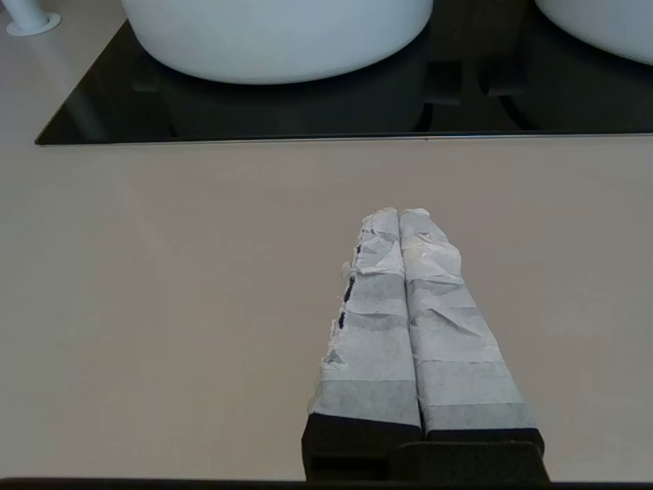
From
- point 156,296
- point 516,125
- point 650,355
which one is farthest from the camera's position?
point 516,125

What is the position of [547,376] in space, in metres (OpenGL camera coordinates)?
(0.118, -0.070, -0.225)

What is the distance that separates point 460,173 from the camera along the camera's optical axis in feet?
1.08

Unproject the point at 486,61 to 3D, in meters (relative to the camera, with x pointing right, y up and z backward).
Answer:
(0.157, 0.180, -0.424)

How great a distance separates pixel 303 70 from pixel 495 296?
0.889 ft

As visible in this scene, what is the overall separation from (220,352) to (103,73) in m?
0.36

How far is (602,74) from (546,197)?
181 mm

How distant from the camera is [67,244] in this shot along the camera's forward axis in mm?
322

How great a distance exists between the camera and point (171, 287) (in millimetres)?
288

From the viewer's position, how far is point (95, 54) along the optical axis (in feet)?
1.64

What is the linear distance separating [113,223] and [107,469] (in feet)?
0.57

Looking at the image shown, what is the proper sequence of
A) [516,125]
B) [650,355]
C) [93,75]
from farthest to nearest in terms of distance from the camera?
[93,75], [516,125], [650,355]

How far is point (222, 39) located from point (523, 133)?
10.49 inches

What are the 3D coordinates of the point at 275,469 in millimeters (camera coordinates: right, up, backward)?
(-24, -107, -212)

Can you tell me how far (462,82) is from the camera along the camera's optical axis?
0.40m

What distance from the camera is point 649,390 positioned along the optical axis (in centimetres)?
21.4

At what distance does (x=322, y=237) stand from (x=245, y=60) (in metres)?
0.20

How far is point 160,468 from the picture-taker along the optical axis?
0.22m

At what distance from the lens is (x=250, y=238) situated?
0.31 meters

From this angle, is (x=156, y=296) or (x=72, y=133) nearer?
(x=156, y=296)

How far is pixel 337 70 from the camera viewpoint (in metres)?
0.42

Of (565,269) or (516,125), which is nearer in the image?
(565,269)
